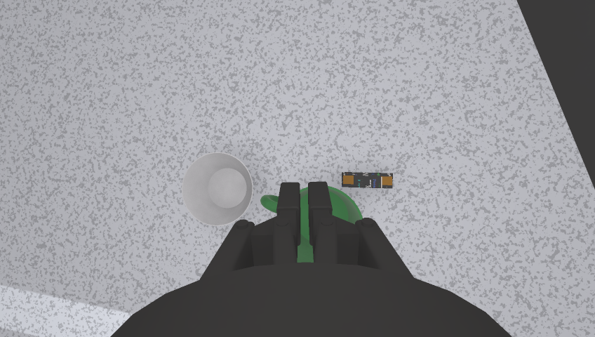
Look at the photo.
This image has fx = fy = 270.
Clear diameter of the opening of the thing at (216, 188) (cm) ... 8
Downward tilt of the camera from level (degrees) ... 84
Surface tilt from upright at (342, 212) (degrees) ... 89
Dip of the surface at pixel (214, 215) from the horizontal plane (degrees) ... 64
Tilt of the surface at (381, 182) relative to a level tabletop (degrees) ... 0
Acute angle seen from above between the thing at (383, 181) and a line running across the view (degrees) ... 2
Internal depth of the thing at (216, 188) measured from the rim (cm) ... 3
